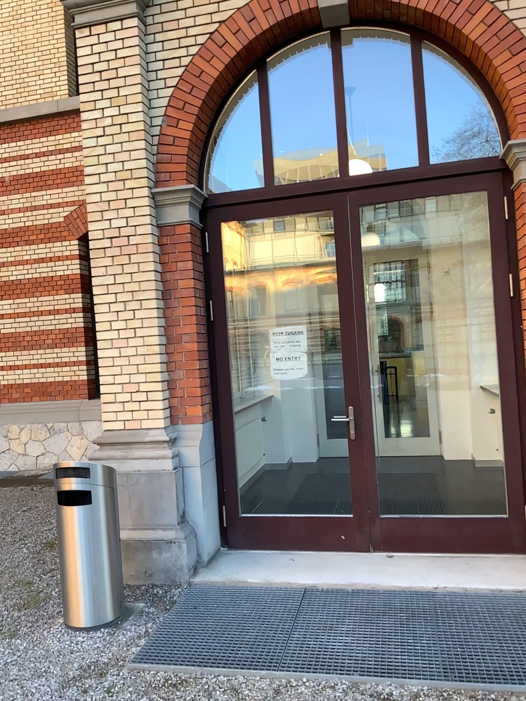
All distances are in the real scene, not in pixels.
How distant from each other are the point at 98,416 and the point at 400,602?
2.56 meters

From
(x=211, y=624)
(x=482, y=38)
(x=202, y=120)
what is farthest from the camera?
(x=202, y=120)

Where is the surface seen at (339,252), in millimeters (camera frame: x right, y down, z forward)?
(596, -696, 4438)

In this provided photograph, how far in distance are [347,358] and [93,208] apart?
227cm

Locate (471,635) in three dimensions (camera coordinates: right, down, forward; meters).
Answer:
(1.12, 1.56, 3.09)

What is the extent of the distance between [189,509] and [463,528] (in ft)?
6.58

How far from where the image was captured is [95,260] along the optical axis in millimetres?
4469

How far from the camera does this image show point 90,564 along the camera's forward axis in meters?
3.53

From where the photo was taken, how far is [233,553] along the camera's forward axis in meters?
4.49

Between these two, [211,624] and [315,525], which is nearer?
[211,624]

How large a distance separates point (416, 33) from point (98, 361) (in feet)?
11.0

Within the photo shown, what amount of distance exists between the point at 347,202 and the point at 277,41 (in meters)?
1.35

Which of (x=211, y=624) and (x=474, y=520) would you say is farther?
(x=474, y=520)

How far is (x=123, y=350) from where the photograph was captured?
14.5 ft

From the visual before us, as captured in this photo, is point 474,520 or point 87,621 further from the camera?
point 474,520

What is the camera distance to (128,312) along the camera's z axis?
4402 mm

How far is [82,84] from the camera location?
14.6 ft

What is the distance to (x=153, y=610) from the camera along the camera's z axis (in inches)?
145

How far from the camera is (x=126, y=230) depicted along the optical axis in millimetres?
4398

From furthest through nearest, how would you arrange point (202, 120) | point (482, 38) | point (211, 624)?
point (202, 120), point (482, 38), point (211, 624)

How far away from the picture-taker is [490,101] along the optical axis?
13.5ft

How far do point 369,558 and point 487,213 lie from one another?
261 cm

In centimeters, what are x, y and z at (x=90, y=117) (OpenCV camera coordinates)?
(-132, -173, 446)
